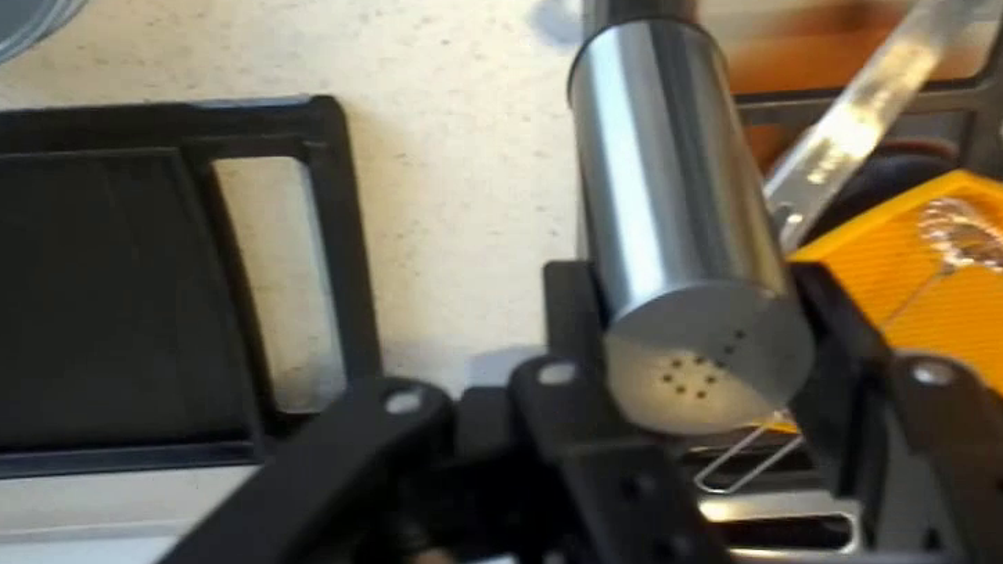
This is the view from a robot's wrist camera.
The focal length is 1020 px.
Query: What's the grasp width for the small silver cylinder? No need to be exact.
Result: 3 cm
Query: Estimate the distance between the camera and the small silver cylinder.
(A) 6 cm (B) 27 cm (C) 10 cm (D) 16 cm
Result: (D)
